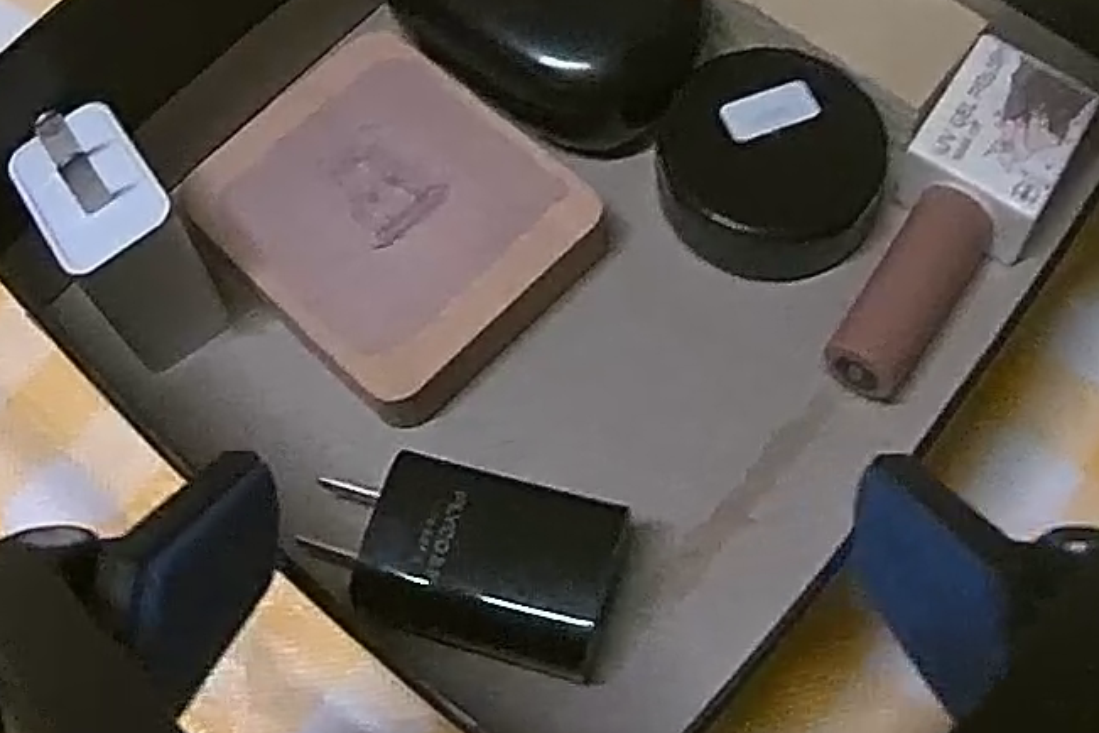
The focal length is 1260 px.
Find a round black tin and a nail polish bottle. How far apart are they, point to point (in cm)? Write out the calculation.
Round black tin: at (772, 159), depth ≈ 26.2 cm
Nail polish bottle: at (1008, 142), depth ≈ 25.7 cm
Offset in the image plane ≈ 5.1 cm
Depth offset = 26.2 - 25.7 = 0.5 cm
Total distance = √(offset in the image plane² + depth offset²) = √(5.1² + 0.5²) = 5.1 cm
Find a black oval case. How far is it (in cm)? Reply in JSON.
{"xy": [544, 16], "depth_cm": 27.3}
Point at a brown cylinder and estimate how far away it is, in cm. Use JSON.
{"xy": [900, 313], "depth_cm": 24.3}
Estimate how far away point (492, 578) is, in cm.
21.1
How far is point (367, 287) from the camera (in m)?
0.252
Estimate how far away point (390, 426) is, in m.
0.251
